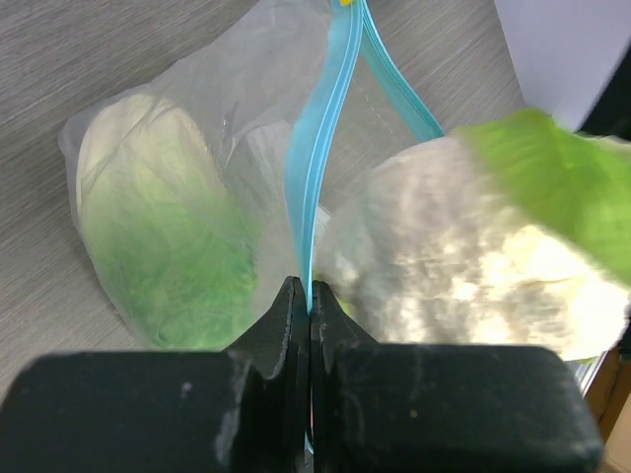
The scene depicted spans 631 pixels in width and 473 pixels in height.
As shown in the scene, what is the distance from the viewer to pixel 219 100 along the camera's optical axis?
1.113ft

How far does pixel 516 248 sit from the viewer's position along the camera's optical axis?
3.91 inches

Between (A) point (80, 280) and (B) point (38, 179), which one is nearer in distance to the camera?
(B) point (38, 179)

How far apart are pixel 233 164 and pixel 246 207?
0.131 feet

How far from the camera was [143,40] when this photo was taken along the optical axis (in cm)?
30.8

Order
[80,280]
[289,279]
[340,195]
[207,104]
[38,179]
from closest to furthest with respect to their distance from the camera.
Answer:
[289,279] < [38,179] < [80,280] < [207,104] < [340,195]

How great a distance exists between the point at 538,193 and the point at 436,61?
0.47 m

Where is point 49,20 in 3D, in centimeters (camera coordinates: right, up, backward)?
(-19.1, 15.7, -27.5)

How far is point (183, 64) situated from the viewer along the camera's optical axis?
0.33 meters

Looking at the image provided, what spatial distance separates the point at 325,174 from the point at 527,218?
330 millimetres

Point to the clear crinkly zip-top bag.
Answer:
(256, 59)

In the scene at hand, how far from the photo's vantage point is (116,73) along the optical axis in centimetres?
30.1

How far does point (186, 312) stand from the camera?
1.010 ft

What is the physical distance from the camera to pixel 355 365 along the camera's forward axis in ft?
0.11

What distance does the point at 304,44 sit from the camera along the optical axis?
364 mm

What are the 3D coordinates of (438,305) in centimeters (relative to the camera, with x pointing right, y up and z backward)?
(3.5, -2.0, -11.3)

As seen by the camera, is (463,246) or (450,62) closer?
(463,246)

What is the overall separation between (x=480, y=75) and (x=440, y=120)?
11.1 centimetres
